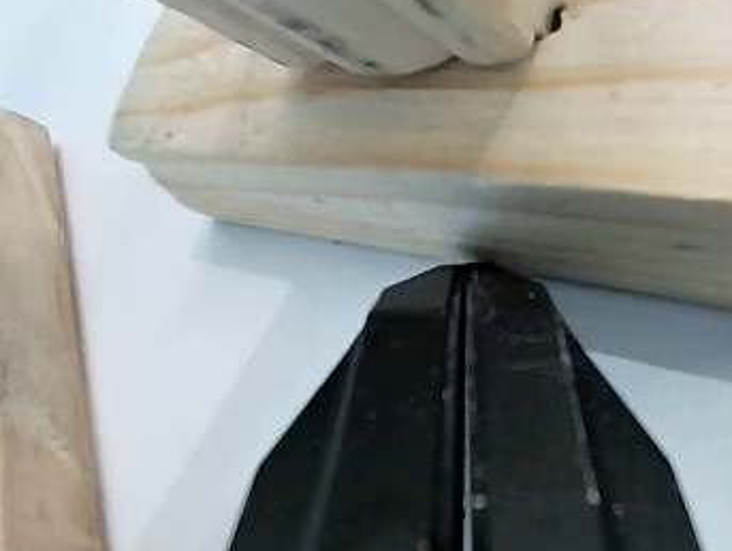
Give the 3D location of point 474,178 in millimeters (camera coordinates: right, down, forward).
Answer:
(12, -10, 67)

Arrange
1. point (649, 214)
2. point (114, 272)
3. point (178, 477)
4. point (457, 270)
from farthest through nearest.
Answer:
point (114, 272) > point (178, 477) > point (457, 270) > point (649, 214)

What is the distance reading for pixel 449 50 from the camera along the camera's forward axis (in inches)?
2.77

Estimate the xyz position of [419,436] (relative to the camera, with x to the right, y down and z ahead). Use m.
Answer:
(0.005, 0.015, 0.063)

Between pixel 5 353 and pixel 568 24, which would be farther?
pixel 5 353

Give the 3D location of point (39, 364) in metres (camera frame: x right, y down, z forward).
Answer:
(-0.054, 0.015, 0.120)

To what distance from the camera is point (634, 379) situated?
0.074 metres

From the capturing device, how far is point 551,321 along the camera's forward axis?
7.6cm

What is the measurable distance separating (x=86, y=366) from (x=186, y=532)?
0.145 feet

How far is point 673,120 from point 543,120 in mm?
13

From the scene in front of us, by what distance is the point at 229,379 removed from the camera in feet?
0.364

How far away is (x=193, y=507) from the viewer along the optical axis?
0.106 m

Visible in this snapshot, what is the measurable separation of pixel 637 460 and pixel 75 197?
0.137 m

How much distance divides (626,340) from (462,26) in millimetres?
41

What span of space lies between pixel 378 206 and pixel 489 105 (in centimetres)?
2.2

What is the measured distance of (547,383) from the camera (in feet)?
0.221

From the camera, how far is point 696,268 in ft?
0.209

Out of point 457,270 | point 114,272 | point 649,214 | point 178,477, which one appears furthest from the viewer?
point 114,272

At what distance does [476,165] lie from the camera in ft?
0.221

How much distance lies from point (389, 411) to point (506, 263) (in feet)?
0.092

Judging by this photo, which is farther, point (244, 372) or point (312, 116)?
point (244, 372)

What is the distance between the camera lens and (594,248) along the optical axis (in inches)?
2.72

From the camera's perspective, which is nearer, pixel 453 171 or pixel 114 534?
pixel 453 171
